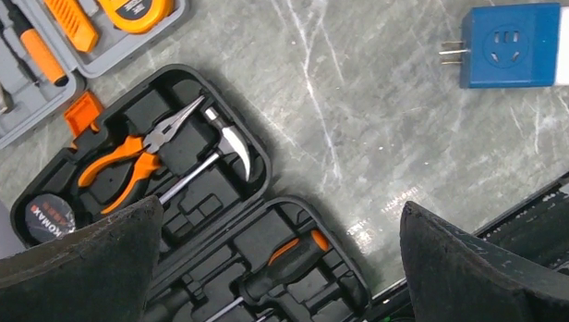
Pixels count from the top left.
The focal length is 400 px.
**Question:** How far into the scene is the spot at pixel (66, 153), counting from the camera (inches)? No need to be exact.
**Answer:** Roughly 15 in from the viewpoint.

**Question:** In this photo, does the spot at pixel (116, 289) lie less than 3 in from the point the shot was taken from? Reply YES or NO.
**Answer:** NO

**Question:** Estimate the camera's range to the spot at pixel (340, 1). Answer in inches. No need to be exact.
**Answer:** Around 14 in.

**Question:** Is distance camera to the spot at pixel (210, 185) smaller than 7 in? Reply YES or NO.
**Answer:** NO

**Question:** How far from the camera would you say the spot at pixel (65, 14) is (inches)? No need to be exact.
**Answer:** Close to 14 in.

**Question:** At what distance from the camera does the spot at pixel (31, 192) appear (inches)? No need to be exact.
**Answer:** Looks like 15 in.

